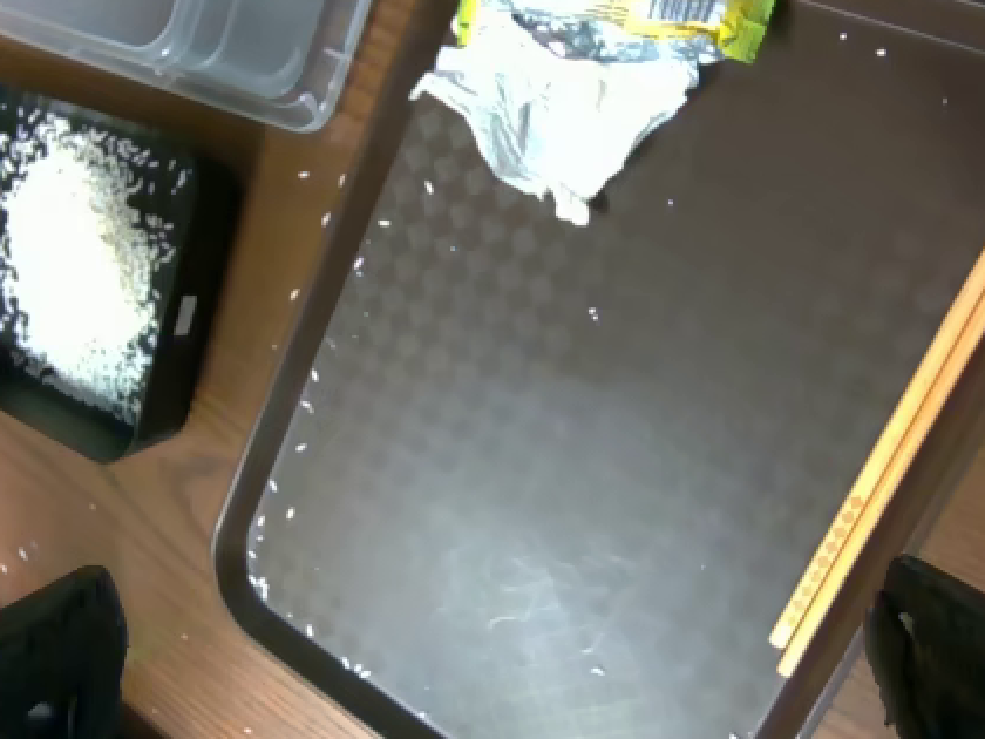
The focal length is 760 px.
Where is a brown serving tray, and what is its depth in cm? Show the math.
Position in the image: (545, 482)
Endpoints: (334, 233), (960, 473)
Apparent size = √((960 − 334)² + (473 − 233)²) = 670 px
True size ≈ 30.7 cm
Distance = focal length × true size ÷ apparent size = 760 × 30.7 ÷ 670 = 34.8 cm
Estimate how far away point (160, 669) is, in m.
0.461
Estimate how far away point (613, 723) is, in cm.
35.3
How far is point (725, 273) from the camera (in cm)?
33.0
